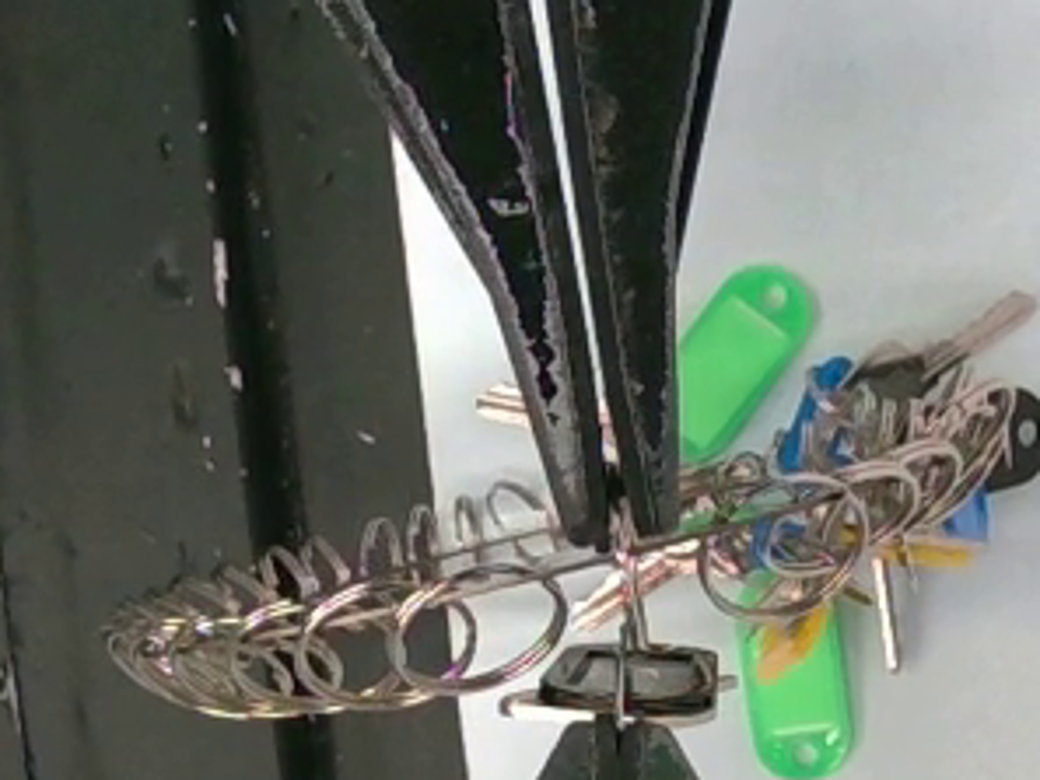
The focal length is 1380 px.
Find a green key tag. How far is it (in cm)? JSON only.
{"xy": [800, 694], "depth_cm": 30.9}
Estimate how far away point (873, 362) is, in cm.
30.7
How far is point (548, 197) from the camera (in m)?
0.125
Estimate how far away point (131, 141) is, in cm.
31.5
